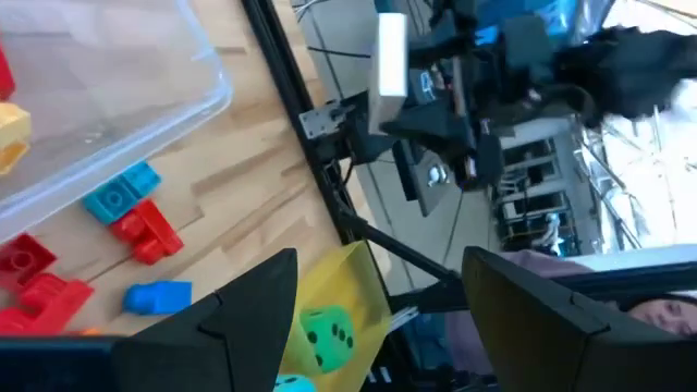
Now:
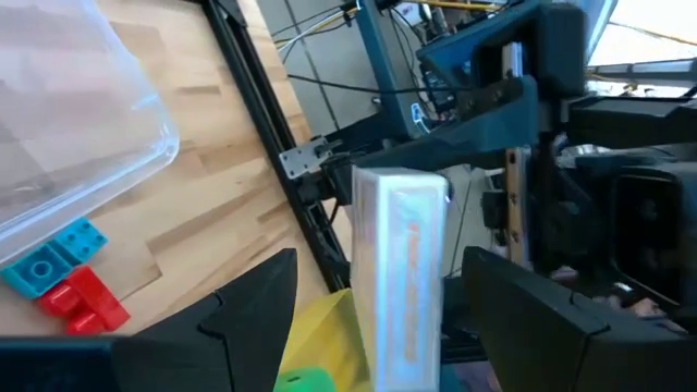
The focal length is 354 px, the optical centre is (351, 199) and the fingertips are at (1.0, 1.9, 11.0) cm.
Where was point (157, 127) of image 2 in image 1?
[213, 78]
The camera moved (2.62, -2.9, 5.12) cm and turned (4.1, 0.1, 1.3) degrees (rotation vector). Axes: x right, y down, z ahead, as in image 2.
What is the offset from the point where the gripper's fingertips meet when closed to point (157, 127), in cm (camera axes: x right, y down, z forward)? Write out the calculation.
In image 1: (213, 78)
Lens distortion: small
Corrected for the turn = (213, 78) rotated by (-4.1, -0.1, -1.3) degrees = (213, 109)
Disparity in x = 213 - 157 = 56 px
Pixels from centre = 213 - 351 = -138 px
Depth = (focal length × move right - pixels from centre × move ahead) / disparity = (354 × 2.62 - (-138) × 5.12) / 56 = (927.48 - (-706.56)) / 56 = 1634.04 / 56 = 29.2 cm
Right of the camera ≈ -16.2 cm
Down from the camera ≈ -5.9 cm
Offset = (right, down, depth) - fingertips = (-16.2, -5.9, 29.2) - (1.0, 1.9, 11.0) = (-17.2, -7.8, 18.2) cm
Would the fingertips close on that exact spot? no
